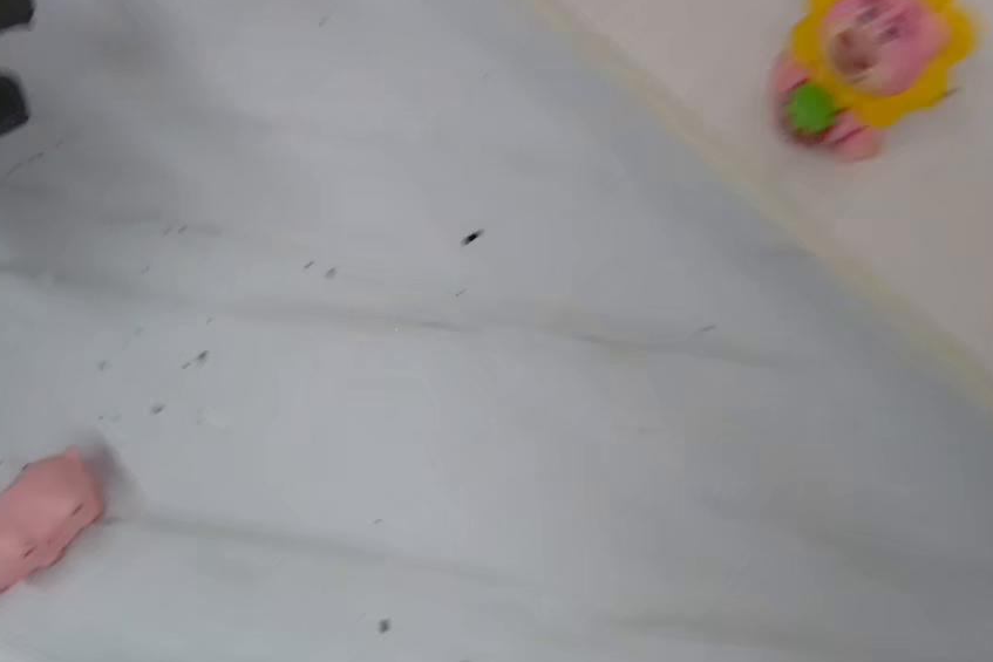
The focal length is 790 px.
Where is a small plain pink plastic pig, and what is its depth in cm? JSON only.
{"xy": [28, 523], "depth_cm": 27.5}
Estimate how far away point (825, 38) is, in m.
0.272
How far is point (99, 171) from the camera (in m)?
0.347
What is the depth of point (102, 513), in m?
0.303
